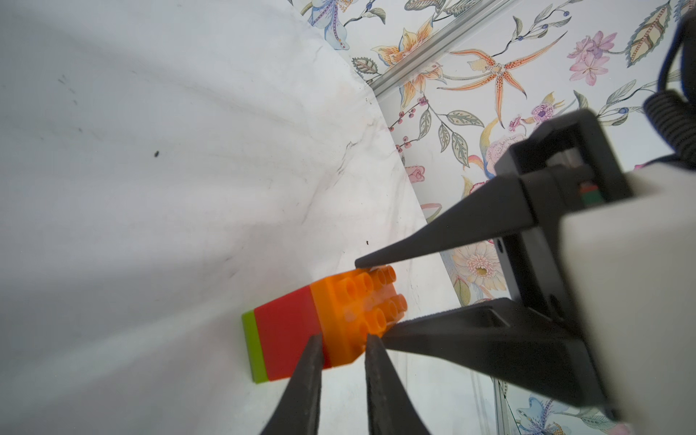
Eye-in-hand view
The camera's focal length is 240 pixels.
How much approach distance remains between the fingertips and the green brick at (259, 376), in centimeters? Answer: 0.7
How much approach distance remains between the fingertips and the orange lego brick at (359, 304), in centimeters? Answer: 1.1
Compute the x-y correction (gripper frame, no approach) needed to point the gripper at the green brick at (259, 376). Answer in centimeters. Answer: left by 4.0 and down by 2.8
